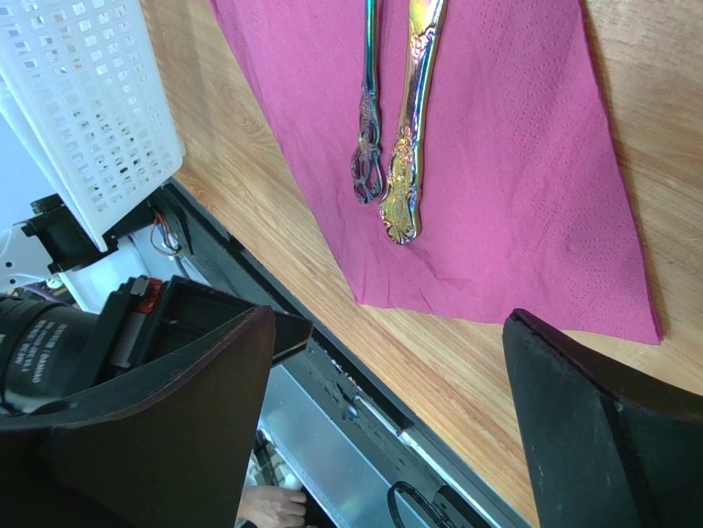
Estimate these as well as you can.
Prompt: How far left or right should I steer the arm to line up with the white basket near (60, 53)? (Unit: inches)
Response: Left by 8.4 in

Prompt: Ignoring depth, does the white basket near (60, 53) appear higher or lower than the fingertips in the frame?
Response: Higher

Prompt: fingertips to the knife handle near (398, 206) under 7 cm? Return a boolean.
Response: False

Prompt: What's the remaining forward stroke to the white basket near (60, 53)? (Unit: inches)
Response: 8.5 in

